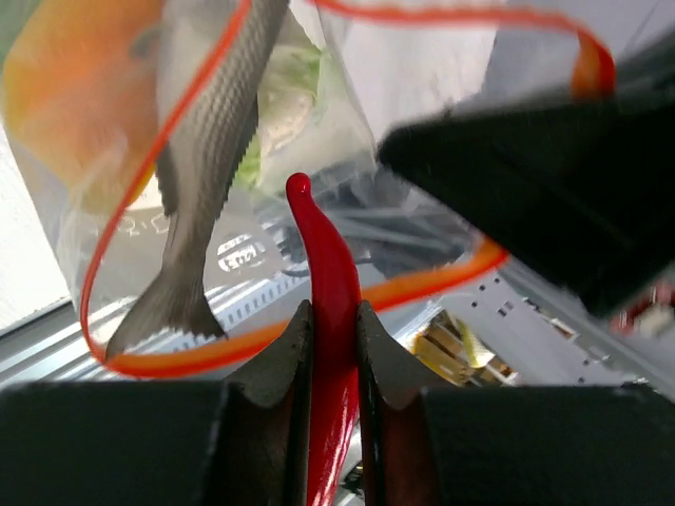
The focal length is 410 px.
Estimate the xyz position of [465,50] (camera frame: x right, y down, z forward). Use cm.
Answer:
(15.6, -24.3, 49.9)

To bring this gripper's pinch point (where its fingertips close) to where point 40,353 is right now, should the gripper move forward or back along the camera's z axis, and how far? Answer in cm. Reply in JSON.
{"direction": "forward", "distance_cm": 18.9}

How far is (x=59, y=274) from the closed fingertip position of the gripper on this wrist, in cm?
26.4

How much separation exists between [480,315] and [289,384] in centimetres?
35.2

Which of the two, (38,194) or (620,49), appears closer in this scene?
(38,194)

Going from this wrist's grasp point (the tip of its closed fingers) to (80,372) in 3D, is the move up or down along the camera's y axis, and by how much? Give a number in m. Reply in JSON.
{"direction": "down", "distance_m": 0.094}

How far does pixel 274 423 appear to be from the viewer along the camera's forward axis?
50mm

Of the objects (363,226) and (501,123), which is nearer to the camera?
(501,123)

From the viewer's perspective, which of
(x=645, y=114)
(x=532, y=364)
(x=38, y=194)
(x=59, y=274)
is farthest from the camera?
(x=532, y=364)

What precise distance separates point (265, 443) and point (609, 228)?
12.0cm

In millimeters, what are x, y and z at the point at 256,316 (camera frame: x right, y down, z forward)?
(-100, 82, 511)

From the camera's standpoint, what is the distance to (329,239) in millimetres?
138

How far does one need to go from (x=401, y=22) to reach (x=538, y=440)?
0.436 metres

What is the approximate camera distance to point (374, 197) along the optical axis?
412 mm

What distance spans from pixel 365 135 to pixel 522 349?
27.2cm

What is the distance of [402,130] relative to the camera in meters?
0.128

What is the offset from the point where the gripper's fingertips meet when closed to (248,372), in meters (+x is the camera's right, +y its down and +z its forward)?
(-0.016, 0.007, -0.067)

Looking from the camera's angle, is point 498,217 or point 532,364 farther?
point 532,364

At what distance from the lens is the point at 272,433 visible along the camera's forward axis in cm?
5.0

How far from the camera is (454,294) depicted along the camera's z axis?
0.404 metres

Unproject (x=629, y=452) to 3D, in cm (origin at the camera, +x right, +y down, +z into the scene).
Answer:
(2.2, 1.5, 3.0)

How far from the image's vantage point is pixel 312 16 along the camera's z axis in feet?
1.065

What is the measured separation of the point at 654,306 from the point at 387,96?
377 mm

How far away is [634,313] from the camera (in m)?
0.121

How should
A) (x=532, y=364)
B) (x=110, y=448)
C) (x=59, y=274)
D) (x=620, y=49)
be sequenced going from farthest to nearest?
1. (x=620, y=49)
2. (x=532, y=364)
3. (x=59, y=274)
4. (x=110, y=448)

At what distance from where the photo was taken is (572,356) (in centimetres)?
37.3

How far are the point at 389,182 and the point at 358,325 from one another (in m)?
0.303
